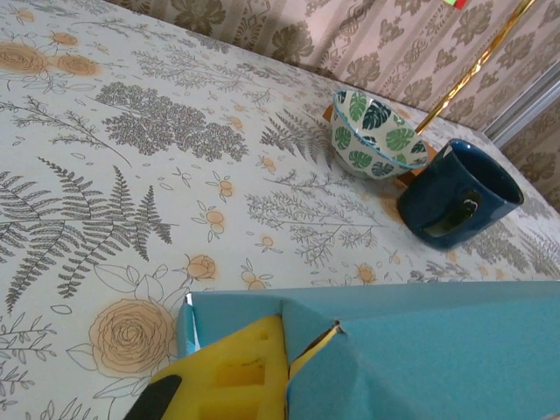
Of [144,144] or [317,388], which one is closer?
[317,388]

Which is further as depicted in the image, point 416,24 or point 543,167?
point 543,167

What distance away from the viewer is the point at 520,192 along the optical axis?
0.335 m

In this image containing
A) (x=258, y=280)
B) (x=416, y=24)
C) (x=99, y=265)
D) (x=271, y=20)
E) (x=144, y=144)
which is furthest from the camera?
(x=416, y=24)

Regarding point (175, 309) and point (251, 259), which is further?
point (251, 259)

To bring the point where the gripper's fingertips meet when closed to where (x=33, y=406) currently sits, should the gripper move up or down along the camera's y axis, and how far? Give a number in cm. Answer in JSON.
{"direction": "down", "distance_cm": 4.6}

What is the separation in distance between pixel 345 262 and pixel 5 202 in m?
0.231

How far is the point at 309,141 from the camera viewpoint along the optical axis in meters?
0.383

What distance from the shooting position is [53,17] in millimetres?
315

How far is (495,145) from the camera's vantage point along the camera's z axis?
31.10 inches

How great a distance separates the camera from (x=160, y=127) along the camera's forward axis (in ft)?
0.935

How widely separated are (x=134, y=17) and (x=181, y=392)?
0.440m

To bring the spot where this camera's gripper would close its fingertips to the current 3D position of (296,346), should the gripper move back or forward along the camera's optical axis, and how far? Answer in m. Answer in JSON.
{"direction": "back", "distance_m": 0.021}

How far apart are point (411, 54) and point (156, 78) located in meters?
0.441

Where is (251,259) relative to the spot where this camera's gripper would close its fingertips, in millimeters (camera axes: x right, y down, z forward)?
(-24, 0, 147)

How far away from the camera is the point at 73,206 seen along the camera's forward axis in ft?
0.668

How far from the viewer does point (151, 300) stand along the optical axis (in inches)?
7.46

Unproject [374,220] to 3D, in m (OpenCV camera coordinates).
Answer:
(0.091, 0.010, 0.341)

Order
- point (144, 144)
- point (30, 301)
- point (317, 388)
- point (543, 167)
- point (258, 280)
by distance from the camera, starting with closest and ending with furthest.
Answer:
1. point (317, 388)
2. point (30, 301)
3. point (258, 280)
4. point (144, 144)
5. point (543, 167)

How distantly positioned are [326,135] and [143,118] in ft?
0.702

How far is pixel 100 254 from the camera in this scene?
7.58 inches

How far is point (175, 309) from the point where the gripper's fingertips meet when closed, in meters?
0.119

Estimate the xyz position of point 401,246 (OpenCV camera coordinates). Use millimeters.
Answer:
(116, 35, 333)

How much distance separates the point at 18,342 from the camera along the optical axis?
151 mm

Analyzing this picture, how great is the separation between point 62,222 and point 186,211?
0.247ft

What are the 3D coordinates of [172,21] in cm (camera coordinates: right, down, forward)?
(-14.0, -24.1, 43.0)

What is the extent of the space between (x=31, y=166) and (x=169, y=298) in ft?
0.392
